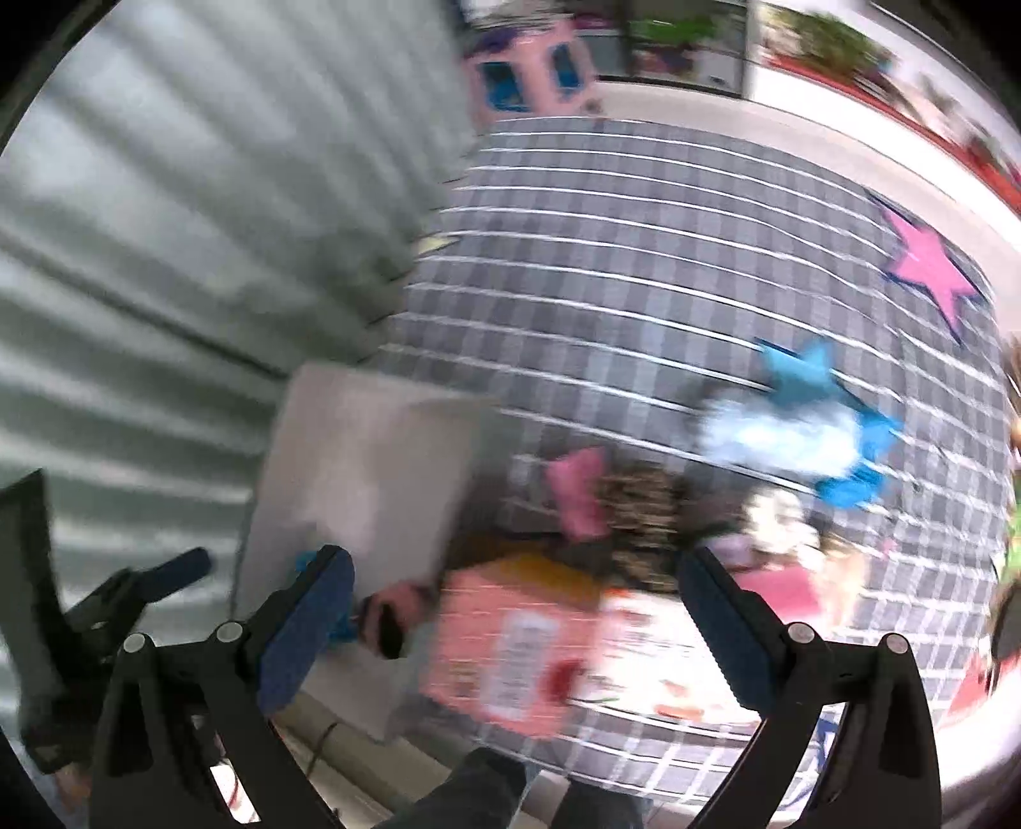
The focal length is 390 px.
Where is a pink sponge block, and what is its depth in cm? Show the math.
Position in the image: (572, 476)
Endpoints: (572, 453), (588, 539)
Apparent size = √((588 - 572)² + (539 - 453)²) = 87 px
Physical size ≈ 7.0 cm
Distance from the camera = focal length × physical size / apparent size = 390 × 7.0 / 87 = 31.4 cm
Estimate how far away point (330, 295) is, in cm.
86.5
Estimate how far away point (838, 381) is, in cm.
28.0
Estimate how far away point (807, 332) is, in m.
0.296
